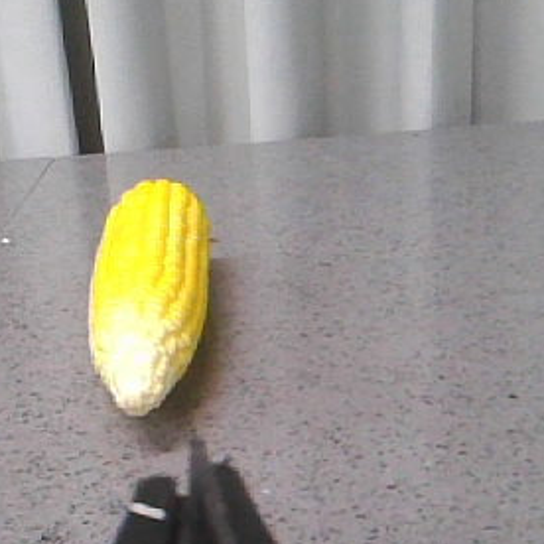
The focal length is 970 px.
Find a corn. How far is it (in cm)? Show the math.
Pixel: (148, 288)
Edge pixels: (90, 293), (206, 301)
Span in the image = √((206 - 90)² + (301 - 293)²) = 116 px
Physical span ≈ 4.5 cm
Distance from the camera = focal length · physical span / span in the image = 970 · 4.5 / 116 = 37.6 cm
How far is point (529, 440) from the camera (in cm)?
31.4
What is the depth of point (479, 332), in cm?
39.3
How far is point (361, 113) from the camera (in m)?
0.73
